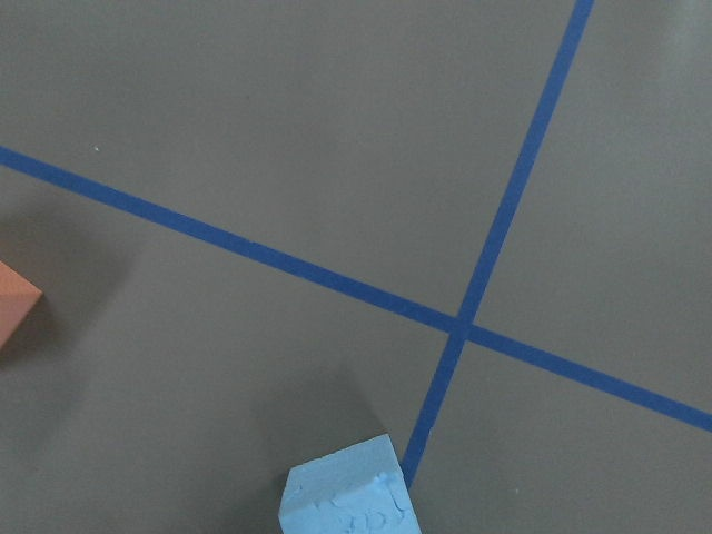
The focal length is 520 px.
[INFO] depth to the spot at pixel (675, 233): 11.9 inches
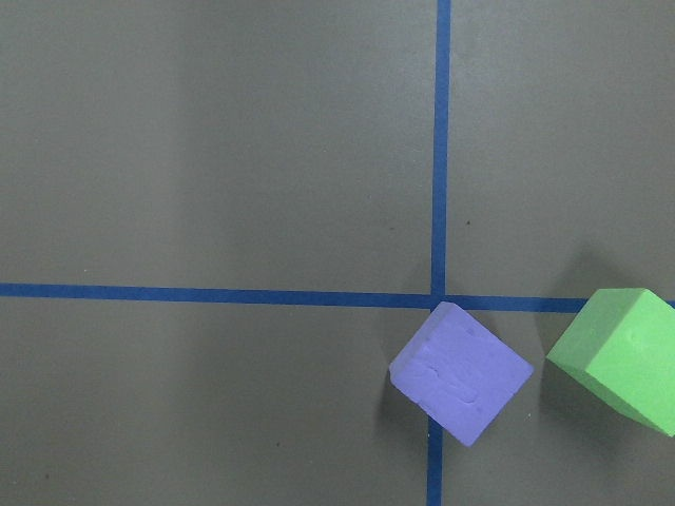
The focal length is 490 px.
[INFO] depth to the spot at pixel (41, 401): 14.2 inches
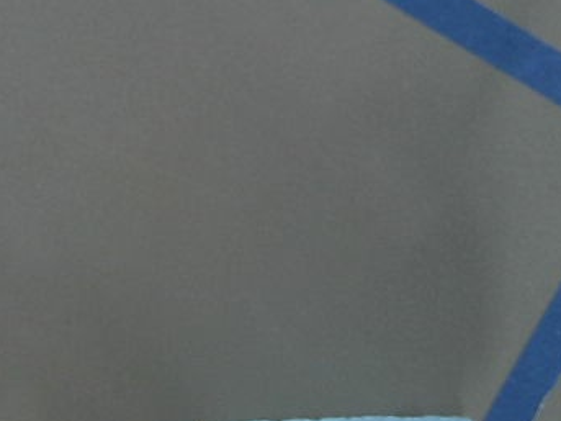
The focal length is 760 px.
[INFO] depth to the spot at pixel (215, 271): 6.4 inches
